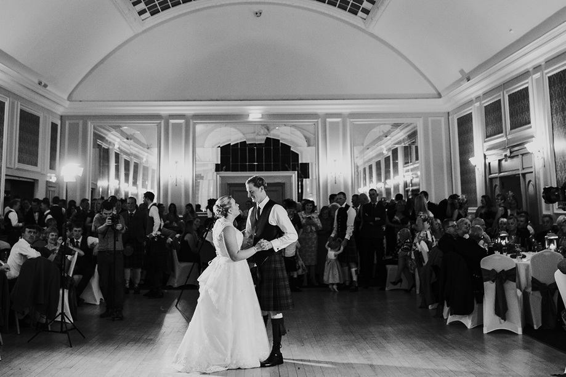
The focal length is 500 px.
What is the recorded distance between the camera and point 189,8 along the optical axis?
11266mm

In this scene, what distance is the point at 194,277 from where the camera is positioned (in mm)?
8562

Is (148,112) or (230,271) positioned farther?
(148,112)

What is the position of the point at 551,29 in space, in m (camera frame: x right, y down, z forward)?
(4.23, -2.50, 7.89)

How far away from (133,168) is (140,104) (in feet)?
5.25

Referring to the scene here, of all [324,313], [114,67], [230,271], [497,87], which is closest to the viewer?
[230,271]

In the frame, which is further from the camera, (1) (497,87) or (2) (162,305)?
(1) (497,87)

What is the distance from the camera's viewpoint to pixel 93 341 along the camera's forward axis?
4969mm

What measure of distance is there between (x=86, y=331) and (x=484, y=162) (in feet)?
27.8

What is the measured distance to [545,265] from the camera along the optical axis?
5.16 metres

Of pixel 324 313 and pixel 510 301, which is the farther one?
pixel 324 313

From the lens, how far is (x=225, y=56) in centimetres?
1202

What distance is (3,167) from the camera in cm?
925

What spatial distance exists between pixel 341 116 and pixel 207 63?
3.50m

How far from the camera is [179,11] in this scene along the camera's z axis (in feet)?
37.1

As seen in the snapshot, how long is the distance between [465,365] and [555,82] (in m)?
5.90

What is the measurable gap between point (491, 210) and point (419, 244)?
2559 millimetres

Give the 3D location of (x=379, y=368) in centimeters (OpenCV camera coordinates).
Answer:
(78, 145, 405)

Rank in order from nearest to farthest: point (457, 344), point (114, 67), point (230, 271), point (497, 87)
point (230, 271) → point (457, 344) → point (497, 87) → point (114, 67)

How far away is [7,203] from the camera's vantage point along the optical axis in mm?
9633

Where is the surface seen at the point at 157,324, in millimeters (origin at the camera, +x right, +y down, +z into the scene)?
(-1438, 1558, 5738)

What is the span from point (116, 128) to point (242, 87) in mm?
3320

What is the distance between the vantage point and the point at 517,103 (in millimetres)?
9305
